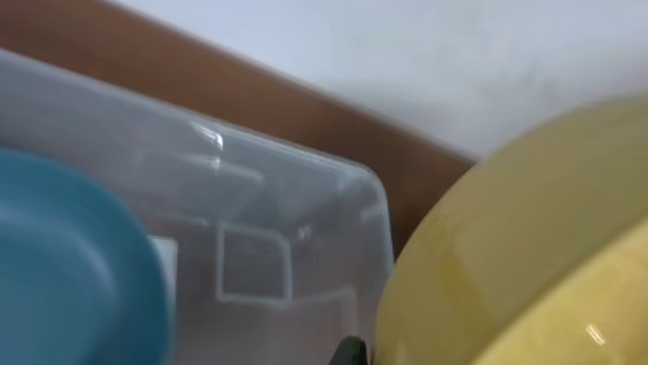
Which has the lower depth value, the point at (x=564, y=2) or the point at (x=156, y=222)? Tell me briefly.
Answer: That would be the point at (x=156, y=222).
What's the range from the camera to the point at (x=401, y=164)? Measure in mm. Tell me briefly.
Answer: Roughly 688 mm.
distance from camera to the point at (x=306, y=211)? Measure in mm. Tell me briefly.
Answer: It's 473 mm away.
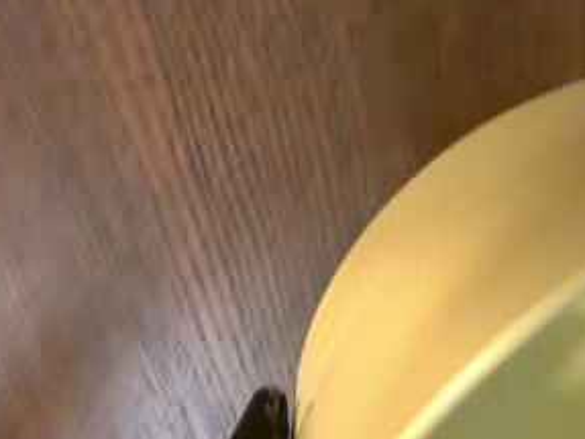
Which has the lower depth value, the point at (x=94, y=409) or the point at (x=180, y=227)? Tell me briefly.
Answer: That would be the point at (x=180, y=227).
What's the range from the camera to the point at (x=294, y=78)? Measure in mm. Tell me briefly.
Answer: Roughly 118 mm.
distance from camera to the point at (x=412, y=133)? Measure in mm. Tell me briefly.
Answer: It's 123 mm away.
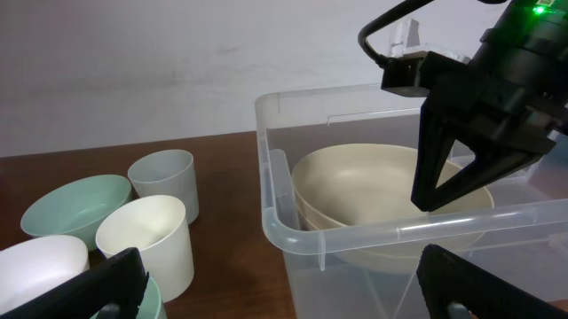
Which has the lower depth value, the point at (x=13, y=215) or the point at (x=407, y=261)? Tell me briefly.
Answer: That would be the point at (x=407, y=261).
What's the range from the camera to the point at (x=298, y=158)? Measure in mm. Tell me briefly.
Answer: Roughly 418 mm.
distance from camera to the point at (x=32, y=218)? Measure in mm. Tell me briefly.
Answer: It's 347 mm away.
